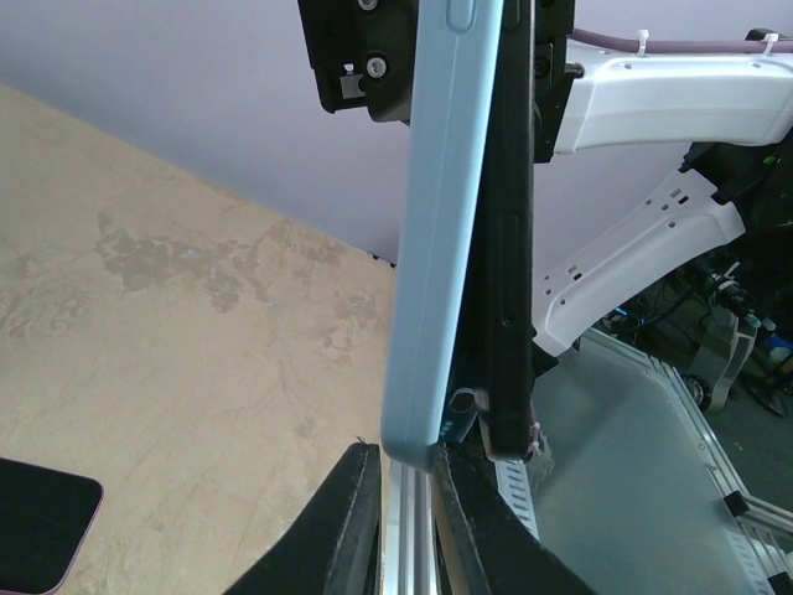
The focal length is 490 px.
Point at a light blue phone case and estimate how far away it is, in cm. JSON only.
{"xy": [459, 36], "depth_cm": 6.8}
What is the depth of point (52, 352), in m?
0.376
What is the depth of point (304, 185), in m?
0.724
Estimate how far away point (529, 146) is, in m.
0.078
